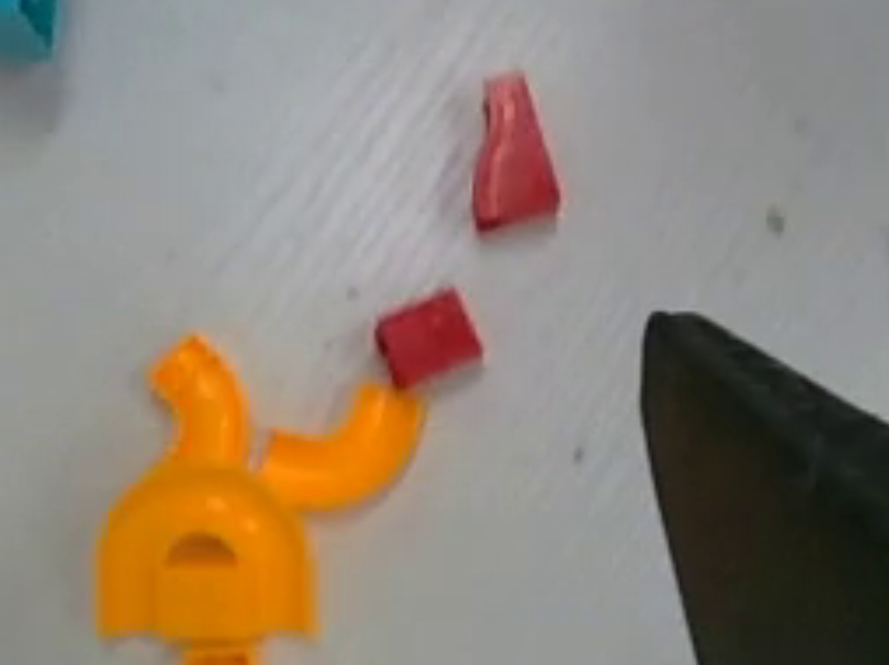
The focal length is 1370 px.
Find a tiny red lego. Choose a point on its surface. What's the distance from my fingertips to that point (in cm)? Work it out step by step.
Where the fingertips would meet: pixel (260, 344), depth ≈ 14.9 cm
Tiny red lego: pixel (425, 341), depth ≈ 30.0 cm
Ahead = object depth - fingertip depth = 30.0 - 14.9 = 15.1 cm
Right of the fingertips ≈ 3.0 cm
Down from the fingertips ≈ 1.6 cm
Straight-line distance = √(ahead² + right² + down²) = √(15.1² + 3.0² + 1.6²) = 15.5 cm
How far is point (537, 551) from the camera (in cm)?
30.1
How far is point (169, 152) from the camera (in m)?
0.331
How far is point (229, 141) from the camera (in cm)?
33.0
